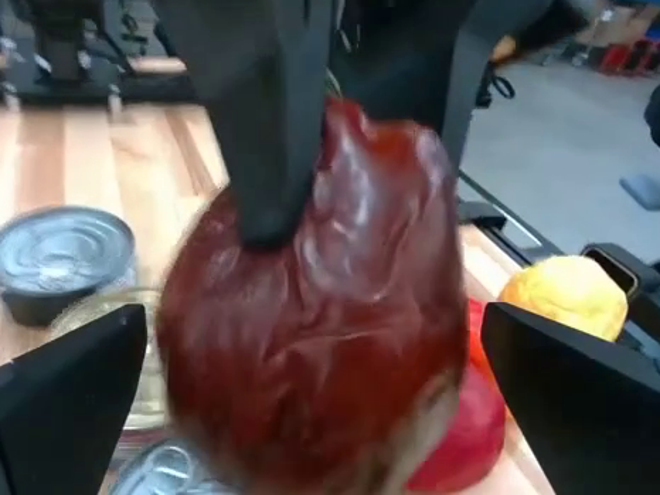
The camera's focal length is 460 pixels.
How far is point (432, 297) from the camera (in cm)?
8.3
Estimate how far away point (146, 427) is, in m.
0.191
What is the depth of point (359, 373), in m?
0.078
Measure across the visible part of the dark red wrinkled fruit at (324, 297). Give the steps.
Real size ≈ 6.0 cm
Opposite edges: (162, 297), (463, 297)
Size in pixels = 463 − 162 = 301 px
